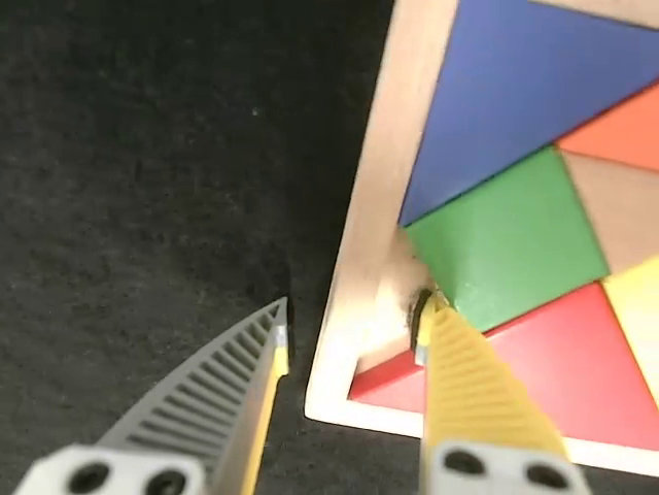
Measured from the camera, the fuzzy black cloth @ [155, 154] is 0.106 m away.
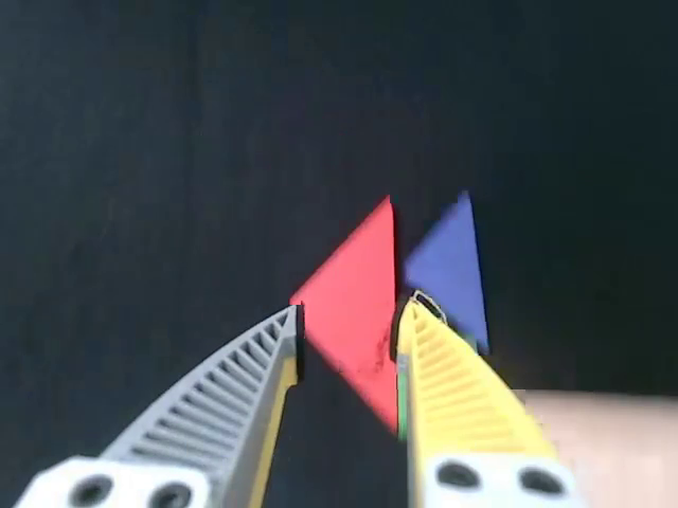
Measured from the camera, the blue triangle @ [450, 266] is 0.216 m away.
